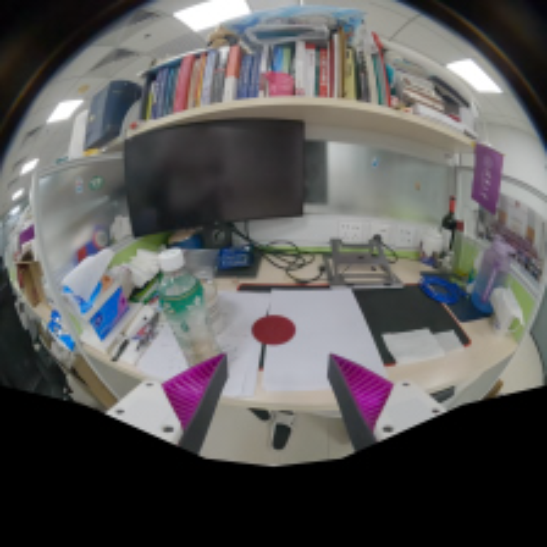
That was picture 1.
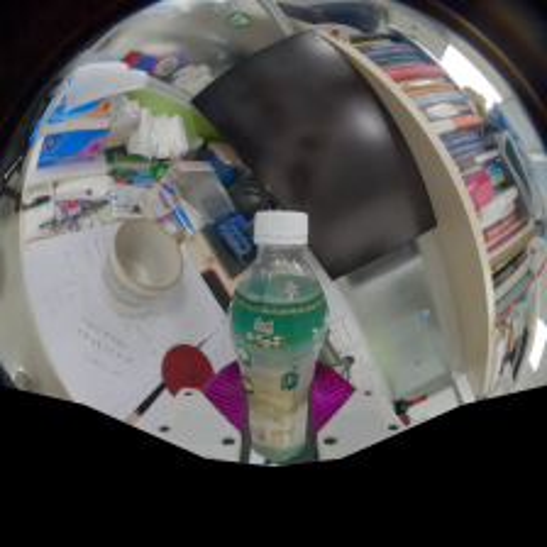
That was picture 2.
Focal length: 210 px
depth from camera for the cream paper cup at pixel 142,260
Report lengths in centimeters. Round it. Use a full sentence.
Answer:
The picture puts the cream paper cup at pixel 142,260 at a depth of 25 cm.
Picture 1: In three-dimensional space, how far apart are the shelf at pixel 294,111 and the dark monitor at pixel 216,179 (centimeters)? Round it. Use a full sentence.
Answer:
From the shelf at pixel 294,111 to the dark monitor at pixel 216,179 it is 30 cm.
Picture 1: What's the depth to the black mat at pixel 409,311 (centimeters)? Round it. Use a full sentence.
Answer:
Seen from the camera, the black mat at pixel 409,311 lies at a depth of 45 cm.
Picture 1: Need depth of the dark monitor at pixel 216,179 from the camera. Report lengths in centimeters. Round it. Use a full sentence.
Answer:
The distance from the camera to the dark monitor at pixel 216,179 comes out to 57 cm.
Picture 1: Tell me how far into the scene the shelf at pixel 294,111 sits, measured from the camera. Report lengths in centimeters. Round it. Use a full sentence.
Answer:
The shelf at pixel 294,111 lies at roughly 44 cm from the camera.
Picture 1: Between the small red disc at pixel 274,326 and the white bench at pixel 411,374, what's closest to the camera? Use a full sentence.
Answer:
Checking the small red disc at pixel 274,326 against the white bench at pixel 411,374, the one with less depth is the white bench.
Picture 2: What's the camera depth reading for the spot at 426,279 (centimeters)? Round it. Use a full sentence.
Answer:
The spot at 426,279 lies at roughly 52 cm from the camera.
